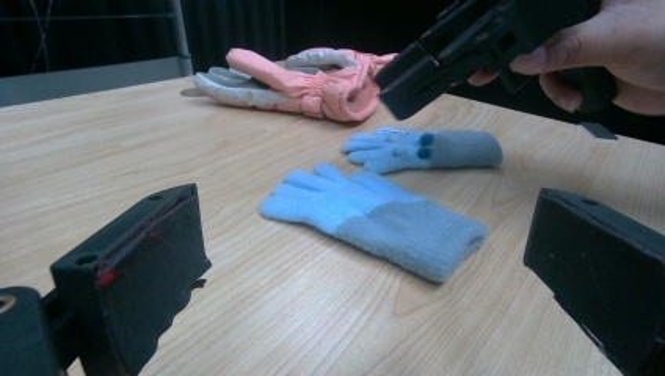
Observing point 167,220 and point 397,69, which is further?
point 397,69

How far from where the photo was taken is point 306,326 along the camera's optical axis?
15.2 cm

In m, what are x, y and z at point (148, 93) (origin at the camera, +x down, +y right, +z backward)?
(-0.125, -0.241, -0.442)

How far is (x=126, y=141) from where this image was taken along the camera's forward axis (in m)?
0.312

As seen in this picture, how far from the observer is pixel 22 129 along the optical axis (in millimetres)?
329

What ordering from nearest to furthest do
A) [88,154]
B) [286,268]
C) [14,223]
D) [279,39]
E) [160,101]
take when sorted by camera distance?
1. [286,268]
2. [14,223]
3. [88,154]
4. [160,101]
5. [279,39]

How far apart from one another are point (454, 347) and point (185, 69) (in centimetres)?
105.5

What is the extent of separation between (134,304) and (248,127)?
0.982ft

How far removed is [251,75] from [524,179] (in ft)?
0.958

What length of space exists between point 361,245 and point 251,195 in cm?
9.3

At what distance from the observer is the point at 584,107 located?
223 mm

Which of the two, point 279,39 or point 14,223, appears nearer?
point 14,223

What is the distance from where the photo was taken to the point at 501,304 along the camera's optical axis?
166mm

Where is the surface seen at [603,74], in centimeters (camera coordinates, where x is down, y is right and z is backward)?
(-7.1, 16.7, -20.9)

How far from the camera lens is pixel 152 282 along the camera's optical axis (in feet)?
0.235

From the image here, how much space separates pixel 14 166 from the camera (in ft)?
0.869

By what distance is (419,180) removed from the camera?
0.268 meters

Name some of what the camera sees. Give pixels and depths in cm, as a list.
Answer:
- grey-and-pink glove (259,77): 37.3 cm
